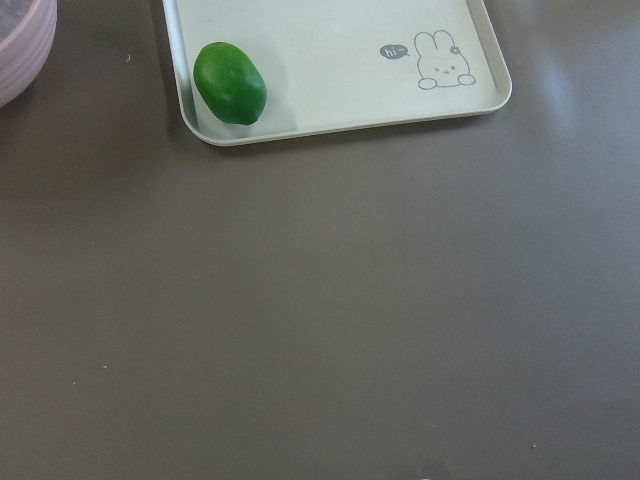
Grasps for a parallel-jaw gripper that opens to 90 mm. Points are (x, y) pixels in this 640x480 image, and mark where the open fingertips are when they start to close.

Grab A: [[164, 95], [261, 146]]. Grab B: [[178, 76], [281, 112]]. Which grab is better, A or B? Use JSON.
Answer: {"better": "B", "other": "slips"}

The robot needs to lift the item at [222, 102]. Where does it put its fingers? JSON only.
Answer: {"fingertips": [[190, 115], [263, 70]]}

